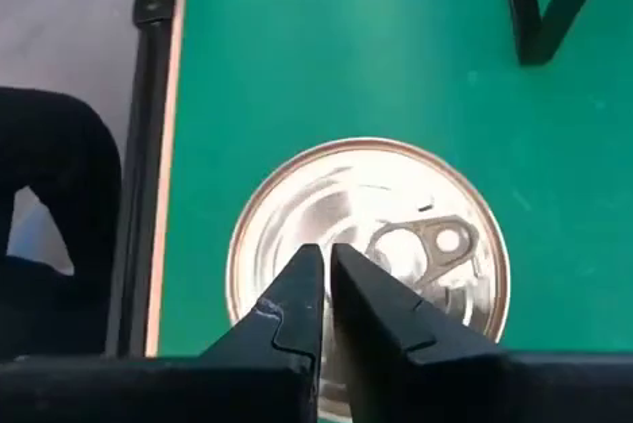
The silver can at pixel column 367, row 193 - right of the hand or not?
Yes
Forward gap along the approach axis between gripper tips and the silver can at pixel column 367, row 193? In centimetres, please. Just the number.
2.6
